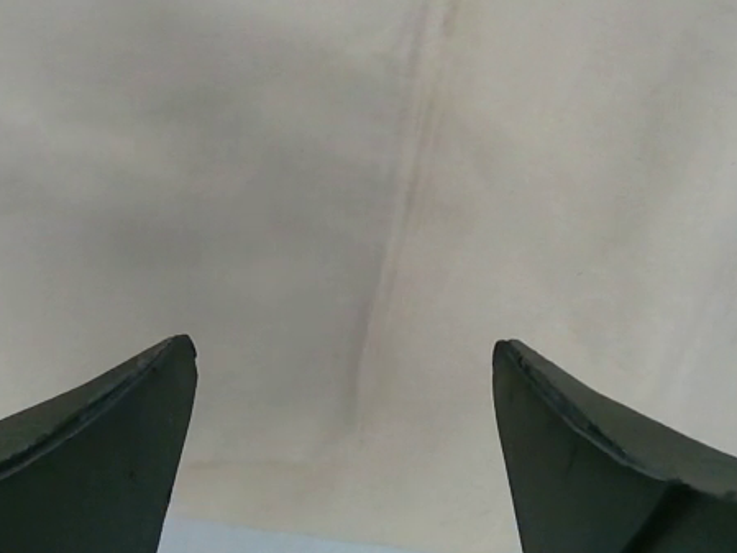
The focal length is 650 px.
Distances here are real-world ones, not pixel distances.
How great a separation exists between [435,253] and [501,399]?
0.103 meters

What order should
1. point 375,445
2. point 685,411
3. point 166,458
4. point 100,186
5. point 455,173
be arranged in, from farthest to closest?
point 685,411, point 375,445, point 455,173, point 100,186, point 166,458

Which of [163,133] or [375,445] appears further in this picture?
[375,445]

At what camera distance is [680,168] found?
0.867 ft

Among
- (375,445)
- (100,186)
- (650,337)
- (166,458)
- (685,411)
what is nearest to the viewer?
(166,458)

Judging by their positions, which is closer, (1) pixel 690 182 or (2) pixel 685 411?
(1) pixel 690 182

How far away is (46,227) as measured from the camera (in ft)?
0.623

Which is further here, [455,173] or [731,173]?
[731,173]

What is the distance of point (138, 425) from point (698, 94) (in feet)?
0.798

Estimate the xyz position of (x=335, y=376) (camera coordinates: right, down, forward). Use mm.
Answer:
(-12, 38, 243)

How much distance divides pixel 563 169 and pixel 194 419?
0.165 metres

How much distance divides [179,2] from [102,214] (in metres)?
0.066

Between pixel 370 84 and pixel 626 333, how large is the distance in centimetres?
16.4

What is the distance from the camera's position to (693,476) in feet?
0.237

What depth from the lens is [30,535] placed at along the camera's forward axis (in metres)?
0.078

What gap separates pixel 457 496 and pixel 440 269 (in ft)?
0.363

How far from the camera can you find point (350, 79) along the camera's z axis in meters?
0.206

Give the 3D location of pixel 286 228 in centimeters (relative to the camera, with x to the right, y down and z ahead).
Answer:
(-2.7, -1.6, 21.6)

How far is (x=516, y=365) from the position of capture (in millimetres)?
129

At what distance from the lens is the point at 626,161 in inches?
10.00

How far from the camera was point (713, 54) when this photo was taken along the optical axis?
0.250 meters

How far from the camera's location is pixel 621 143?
9.85 inches

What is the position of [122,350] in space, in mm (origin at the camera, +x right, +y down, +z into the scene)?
(-81, 24, 211)
